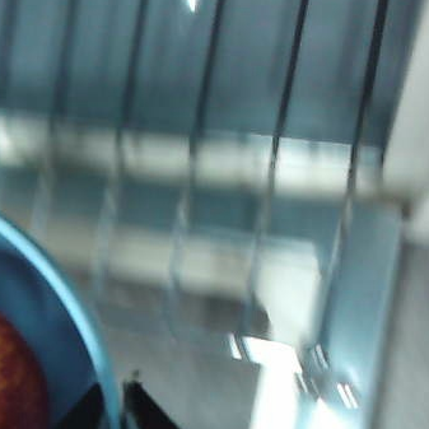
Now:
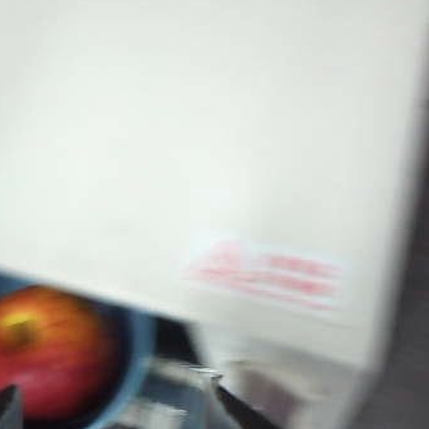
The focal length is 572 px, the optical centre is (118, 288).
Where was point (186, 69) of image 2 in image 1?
out of view
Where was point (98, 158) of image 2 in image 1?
out of view
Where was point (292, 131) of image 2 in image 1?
out of view
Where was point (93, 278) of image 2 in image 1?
out of view
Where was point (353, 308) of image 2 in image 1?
out of view
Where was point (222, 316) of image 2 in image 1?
out of view
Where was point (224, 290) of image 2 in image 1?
out of view
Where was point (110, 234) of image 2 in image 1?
out of view
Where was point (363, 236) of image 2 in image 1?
out of view
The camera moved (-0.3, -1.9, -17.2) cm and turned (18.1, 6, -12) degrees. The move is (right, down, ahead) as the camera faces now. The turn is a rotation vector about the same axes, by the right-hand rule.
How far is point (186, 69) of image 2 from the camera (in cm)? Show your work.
Match in image 1: out of view, so can't triangulate
Estimated depth ≈ 25.5 cm
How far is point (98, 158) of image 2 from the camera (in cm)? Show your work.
Match in image 1: out of view, so can't triangulate
Estimated depth ≈ 24.8 cm
